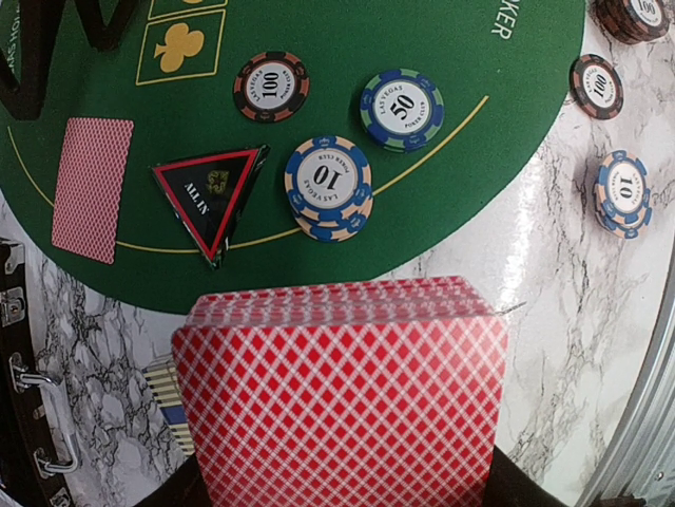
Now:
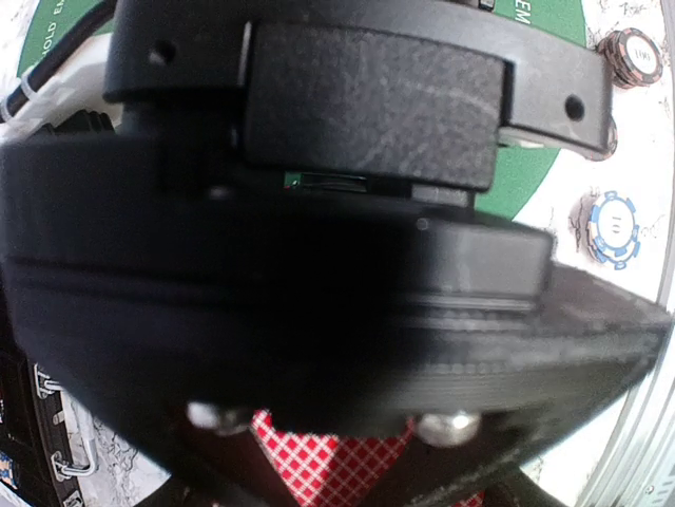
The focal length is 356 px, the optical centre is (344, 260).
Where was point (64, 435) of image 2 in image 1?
[47, 430]
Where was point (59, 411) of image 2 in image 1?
[39, 405]
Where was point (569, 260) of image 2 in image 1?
[575, 227]
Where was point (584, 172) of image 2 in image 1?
[588, 132]
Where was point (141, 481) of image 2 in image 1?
[125, 476]
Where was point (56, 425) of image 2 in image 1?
[37, 420]
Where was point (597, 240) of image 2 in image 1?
[606, 204]
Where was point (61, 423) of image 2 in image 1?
[42, 417]
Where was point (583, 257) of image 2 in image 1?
[590, 224]
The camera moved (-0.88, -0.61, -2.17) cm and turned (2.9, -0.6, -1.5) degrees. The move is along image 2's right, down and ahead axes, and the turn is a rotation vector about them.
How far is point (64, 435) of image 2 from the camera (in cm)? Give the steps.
Same point in image 1: (47, 430)
Lens distortion: too large to triangulate
Depth: about 23.5 cm
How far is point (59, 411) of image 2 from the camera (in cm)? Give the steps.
Same point in image 1: (39, 405)
Lens distortion: too large to triangulate
Depth: about 23.0 cm
